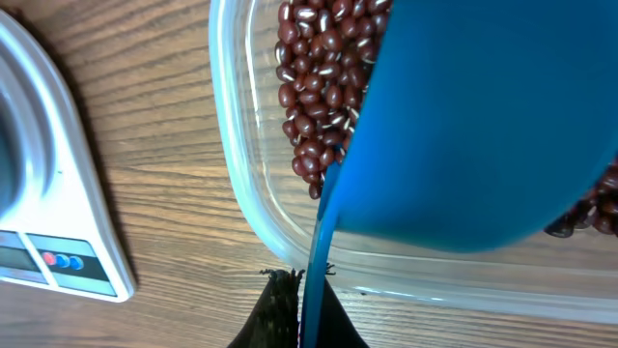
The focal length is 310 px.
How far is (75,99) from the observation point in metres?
0.204

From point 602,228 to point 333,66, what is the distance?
0.131 metres

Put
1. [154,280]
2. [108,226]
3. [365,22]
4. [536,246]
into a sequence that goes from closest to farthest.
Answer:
[365,22]
[536,246]
[108,226]
[154,280]

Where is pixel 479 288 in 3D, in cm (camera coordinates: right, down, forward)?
(9.2, 6.2, 16.6)

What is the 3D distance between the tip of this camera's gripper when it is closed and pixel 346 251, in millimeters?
91

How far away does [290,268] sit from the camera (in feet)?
0.649

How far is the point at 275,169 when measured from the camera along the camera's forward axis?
0.582 feet

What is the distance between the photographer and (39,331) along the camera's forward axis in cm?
31.9

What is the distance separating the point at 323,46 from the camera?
0.136m

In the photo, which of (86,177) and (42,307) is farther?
(42,307)

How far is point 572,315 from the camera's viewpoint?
0.512 feet

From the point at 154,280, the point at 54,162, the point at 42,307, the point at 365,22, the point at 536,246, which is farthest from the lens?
the point at 42,307

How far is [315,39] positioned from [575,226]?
139mm

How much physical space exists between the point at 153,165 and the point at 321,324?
17.8 centimetres

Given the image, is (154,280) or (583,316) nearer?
(583,316)

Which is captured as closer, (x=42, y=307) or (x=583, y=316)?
(x=583, y=316)

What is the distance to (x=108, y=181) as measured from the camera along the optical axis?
0.220m

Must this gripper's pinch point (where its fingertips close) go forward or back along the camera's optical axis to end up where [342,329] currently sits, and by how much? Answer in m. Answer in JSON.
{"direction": "back", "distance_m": 0.035}

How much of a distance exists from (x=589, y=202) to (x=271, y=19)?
15.9cm

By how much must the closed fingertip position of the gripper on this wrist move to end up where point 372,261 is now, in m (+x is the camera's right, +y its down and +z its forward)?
(0.038, 0.016, 0.085)

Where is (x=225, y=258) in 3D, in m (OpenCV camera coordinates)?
(-0.055, 0.058, 0.212)

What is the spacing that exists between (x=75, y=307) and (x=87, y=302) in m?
0.020

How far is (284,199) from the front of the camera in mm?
183

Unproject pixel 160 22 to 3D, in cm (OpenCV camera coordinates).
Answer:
(-7.9, -8.2, 17.0)

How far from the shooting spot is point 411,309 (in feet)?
0.598

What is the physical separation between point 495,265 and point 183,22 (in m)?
0.206

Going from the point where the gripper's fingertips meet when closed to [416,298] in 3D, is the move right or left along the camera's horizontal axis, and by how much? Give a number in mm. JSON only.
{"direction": "right", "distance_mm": 63}
